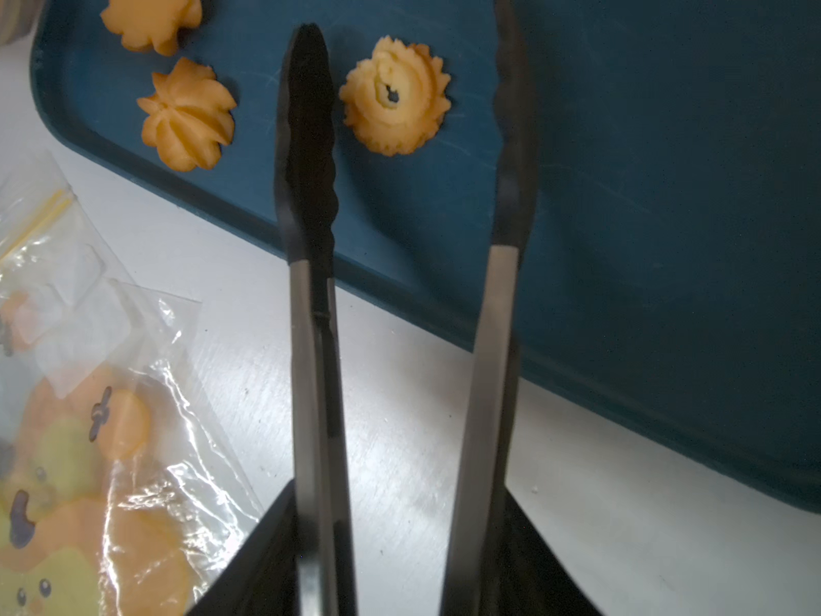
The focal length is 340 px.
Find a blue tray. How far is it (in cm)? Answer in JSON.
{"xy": [696, 298], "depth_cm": 12.8}
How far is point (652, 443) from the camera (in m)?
0.14
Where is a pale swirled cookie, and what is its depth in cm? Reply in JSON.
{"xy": [392, 93], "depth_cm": 13.6}
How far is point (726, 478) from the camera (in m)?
0.13
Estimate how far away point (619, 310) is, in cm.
13.2
